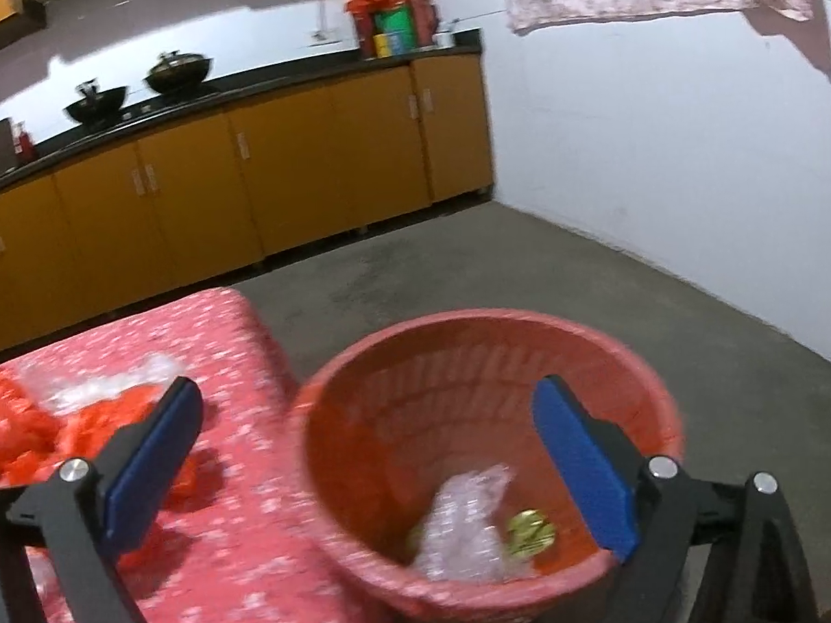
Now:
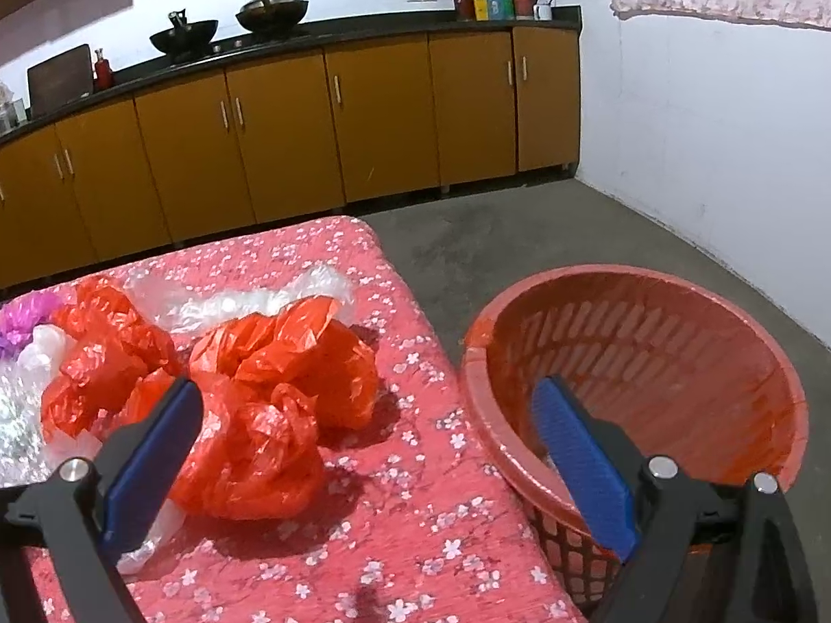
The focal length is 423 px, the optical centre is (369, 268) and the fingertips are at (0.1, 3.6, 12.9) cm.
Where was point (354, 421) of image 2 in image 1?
[185, 490]
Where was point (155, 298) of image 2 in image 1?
[42, 385]
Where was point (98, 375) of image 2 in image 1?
[1, 453]
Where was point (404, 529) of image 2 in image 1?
[219, 581]
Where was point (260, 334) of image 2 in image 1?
[104, 419]
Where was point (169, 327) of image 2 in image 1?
[52, 410]
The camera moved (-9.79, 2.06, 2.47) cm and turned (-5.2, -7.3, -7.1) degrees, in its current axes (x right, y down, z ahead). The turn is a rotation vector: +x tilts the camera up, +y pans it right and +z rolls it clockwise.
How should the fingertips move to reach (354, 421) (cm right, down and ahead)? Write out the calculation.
Match in image 1: (185, 490)
Lens distortion: too large to triangulate
Estimated depth ≈ 22.3 cm
Right of the camera ≈ -0.8 cm
Down from the camera ≈ 8.5 cm
Offset = (right, down, depth) - fingertips = (-0.8, 8.5, 22.3) - (0.1, 3.6, 12.9) = (-0.9, 4.9, 9.4) cm
Is that point where the fingertips would close? no
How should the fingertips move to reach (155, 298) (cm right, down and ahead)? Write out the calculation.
Match in image 1: (42, 385)
Lens distortion: too large to triangulate
Estimated depth ≈ 29.3 cm
Right of the camera ≈ -16.3 cm
Down from the camera ≈ 2.3 cm
Offset = (right, down, depth) - fingertips = (-16.3, 2.3, 29.3) - (0.1, 3.6, 12.9) = (-16.4, -1.3, 16.4) cm
Is that point where the fingertips would close? no
